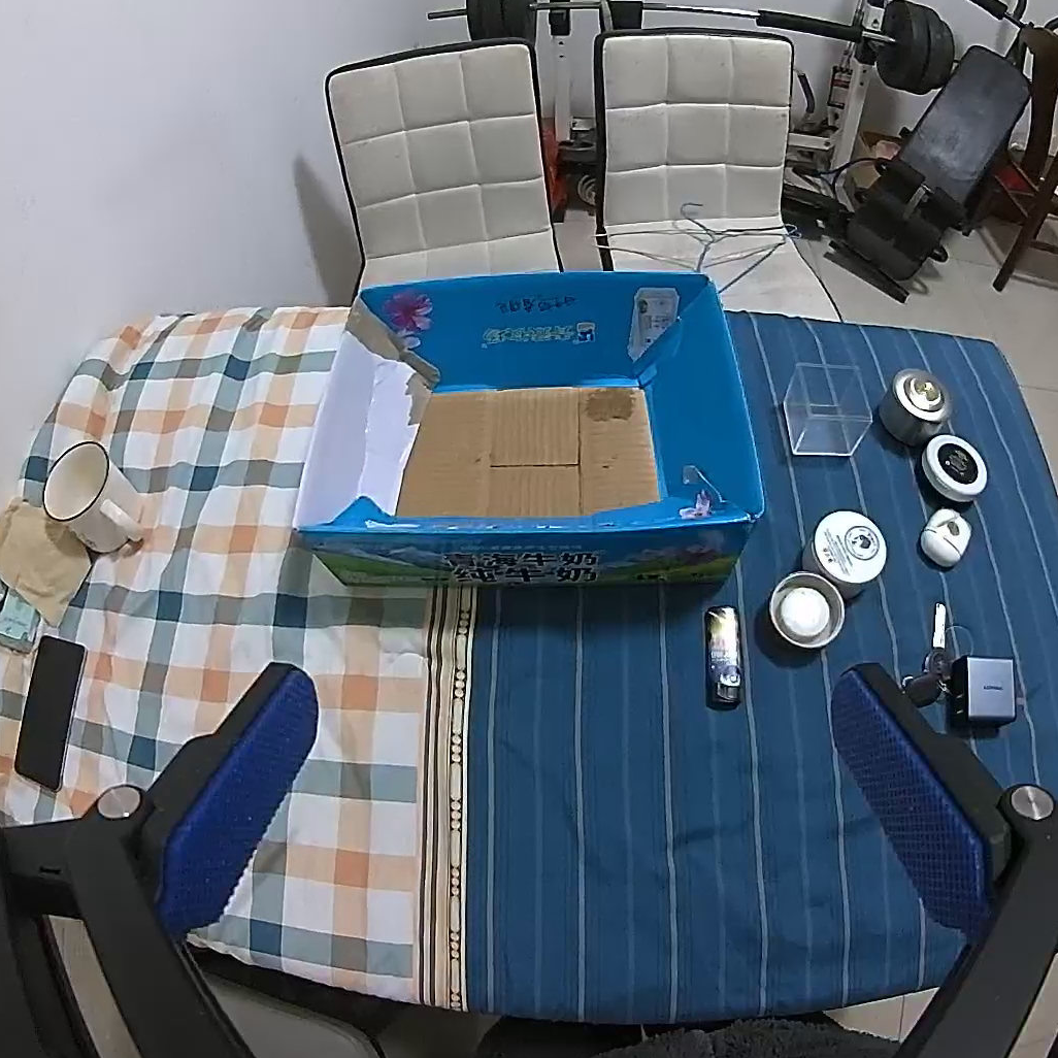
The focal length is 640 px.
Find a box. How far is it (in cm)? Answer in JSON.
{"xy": [505, 430], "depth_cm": 59.8}
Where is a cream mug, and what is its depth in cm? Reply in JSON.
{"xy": [93, 500], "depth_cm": 48.1}
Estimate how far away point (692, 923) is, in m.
0.373
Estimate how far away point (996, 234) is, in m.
1.971
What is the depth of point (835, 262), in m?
1.824
